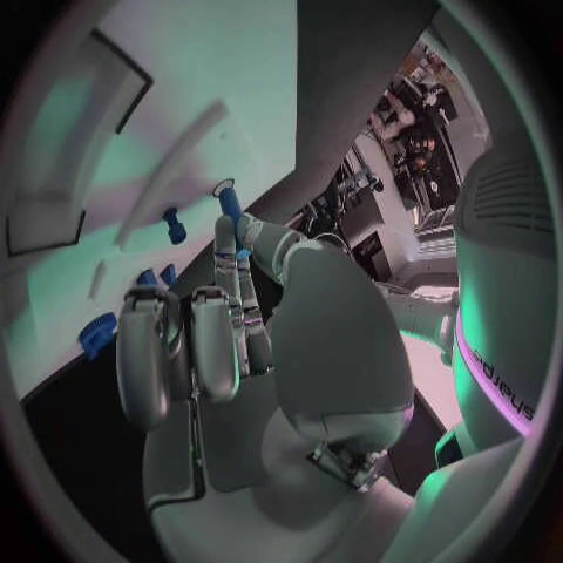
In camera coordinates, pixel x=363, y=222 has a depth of 1.382 meters.
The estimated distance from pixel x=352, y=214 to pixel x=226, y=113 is 1.566 meters.
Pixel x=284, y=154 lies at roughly 0.160 meters from the camera.
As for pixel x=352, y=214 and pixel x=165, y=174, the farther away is pixel x=352, y=214.
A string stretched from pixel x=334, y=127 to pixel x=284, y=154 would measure 0.086 meters.
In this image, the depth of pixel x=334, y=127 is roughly 0.168 meters.
